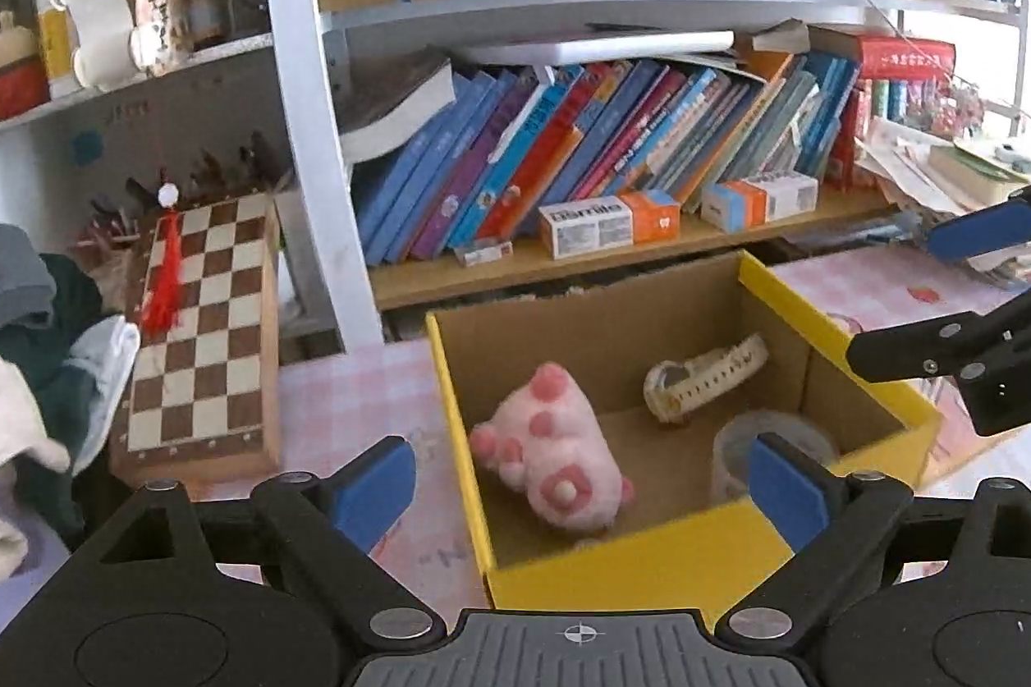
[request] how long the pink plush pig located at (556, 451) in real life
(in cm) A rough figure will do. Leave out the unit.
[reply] 10
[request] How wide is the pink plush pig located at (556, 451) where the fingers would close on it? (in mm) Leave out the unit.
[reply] 65
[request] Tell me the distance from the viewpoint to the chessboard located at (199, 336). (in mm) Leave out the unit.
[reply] 433
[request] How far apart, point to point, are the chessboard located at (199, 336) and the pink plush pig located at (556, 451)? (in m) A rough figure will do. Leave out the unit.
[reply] 0.31
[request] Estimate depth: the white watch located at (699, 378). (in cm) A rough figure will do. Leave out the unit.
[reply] 41
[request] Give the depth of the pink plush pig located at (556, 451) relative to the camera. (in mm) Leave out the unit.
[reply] 355
